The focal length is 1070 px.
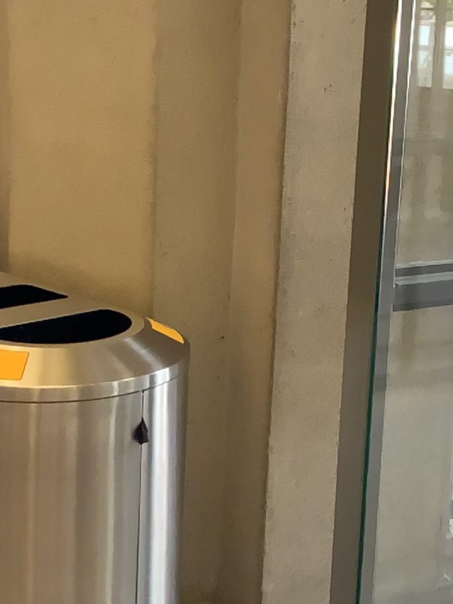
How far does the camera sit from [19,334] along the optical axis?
1.99 m

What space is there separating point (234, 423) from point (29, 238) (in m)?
0.68

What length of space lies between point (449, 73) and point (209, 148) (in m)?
0.56

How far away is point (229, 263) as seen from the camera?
7.75ft

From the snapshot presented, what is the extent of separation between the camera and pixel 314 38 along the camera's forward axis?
7.04ft

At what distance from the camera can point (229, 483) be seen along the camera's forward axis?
2.46 metres

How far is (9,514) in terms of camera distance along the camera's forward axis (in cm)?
182

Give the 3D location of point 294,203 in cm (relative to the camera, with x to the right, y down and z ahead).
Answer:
(14, -21, 223)

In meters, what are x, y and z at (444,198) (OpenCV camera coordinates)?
(0.50, -0.24, 2.42)

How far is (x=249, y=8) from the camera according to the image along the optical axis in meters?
2.20

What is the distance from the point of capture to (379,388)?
1.92 metres

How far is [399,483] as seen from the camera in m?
2.52

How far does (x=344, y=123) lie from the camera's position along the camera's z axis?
220cm

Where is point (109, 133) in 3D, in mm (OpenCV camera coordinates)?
(-258, -372, 2352)
